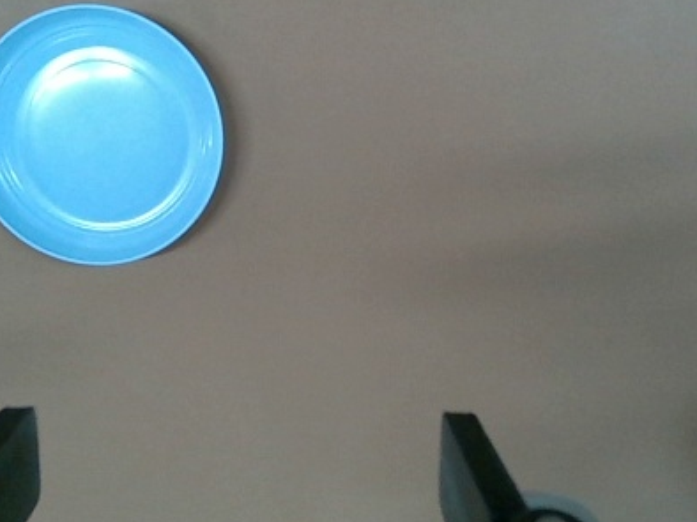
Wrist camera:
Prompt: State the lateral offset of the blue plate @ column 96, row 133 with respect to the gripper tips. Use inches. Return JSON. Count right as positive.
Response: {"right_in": -5.4}

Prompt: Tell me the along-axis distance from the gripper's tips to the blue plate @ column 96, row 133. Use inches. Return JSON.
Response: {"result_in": 15.0}

